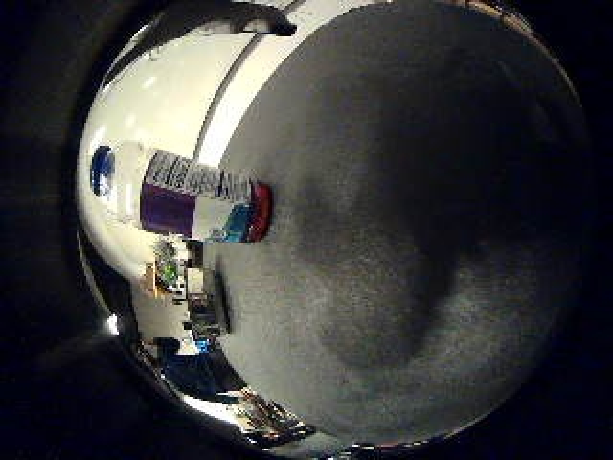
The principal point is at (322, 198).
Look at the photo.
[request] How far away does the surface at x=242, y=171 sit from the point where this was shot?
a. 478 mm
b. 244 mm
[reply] b
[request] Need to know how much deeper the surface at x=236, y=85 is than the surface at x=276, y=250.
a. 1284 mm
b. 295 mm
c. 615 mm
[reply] b
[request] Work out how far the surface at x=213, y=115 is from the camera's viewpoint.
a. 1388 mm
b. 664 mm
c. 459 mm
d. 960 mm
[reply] c
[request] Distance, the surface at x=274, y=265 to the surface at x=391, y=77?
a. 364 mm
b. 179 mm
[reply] b
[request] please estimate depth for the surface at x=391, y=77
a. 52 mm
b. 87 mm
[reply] b
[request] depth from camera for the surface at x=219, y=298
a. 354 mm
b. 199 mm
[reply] b
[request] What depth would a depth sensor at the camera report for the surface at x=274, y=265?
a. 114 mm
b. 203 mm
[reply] a
